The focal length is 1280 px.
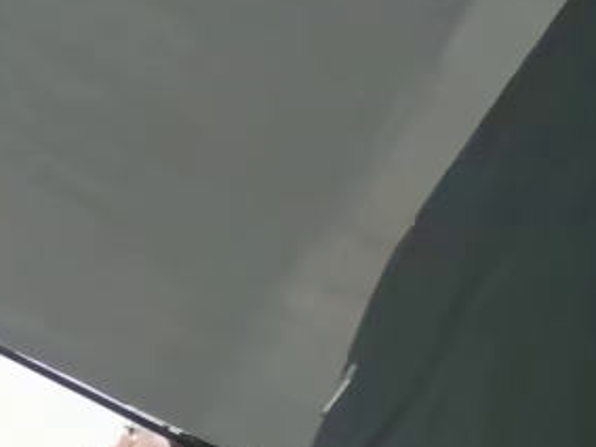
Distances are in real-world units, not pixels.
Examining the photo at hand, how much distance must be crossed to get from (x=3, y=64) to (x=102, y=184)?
0.20 m

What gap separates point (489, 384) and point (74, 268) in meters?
1.48

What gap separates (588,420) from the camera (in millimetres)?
348

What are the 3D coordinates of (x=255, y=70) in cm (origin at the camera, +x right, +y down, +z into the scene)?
(-4.4, -16.5, 142.4)

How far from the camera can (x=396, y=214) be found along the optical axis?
4.981 ft

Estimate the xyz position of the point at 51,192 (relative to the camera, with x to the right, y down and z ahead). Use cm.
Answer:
(-32.6, -3.9, 176.7)

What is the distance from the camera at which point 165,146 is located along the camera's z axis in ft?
5.23

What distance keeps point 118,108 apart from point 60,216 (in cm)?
28.8

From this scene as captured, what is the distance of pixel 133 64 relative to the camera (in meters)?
1.50

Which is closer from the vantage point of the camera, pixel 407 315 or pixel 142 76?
pixel 407 315

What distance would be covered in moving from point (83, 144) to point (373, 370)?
977 millimetres

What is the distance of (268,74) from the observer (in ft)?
4.67

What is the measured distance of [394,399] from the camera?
0.64 m

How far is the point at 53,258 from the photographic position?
6.239 feet

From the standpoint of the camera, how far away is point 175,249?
5.770 ft

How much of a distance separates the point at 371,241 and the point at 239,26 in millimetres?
340

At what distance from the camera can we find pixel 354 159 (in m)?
1.48

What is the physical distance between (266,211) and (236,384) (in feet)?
1.54

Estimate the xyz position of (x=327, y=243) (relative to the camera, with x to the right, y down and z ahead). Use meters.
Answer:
(0.037, 0.025, 1.627)
